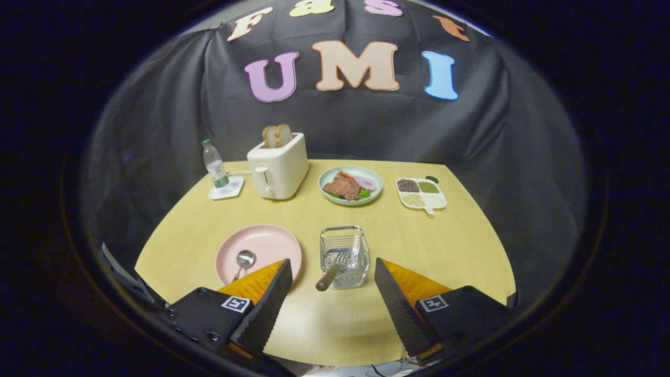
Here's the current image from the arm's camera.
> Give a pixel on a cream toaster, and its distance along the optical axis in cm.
(x=278, y=166), 43.9 centimetres
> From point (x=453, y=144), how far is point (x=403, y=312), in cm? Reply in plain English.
roughly 85.8 centimetres
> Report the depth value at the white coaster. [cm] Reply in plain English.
Approximately 54.7 centimetres.
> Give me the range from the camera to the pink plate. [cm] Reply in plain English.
37.4 centimetres from the camera.
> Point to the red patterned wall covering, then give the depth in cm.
This photo doesn't show any red patterned wall covering.
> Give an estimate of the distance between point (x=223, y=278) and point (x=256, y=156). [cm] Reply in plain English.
The distance is about 36.6 centimetres.
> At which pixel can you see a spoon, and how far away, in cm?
(x=244, y=260), 32.2 centimetres
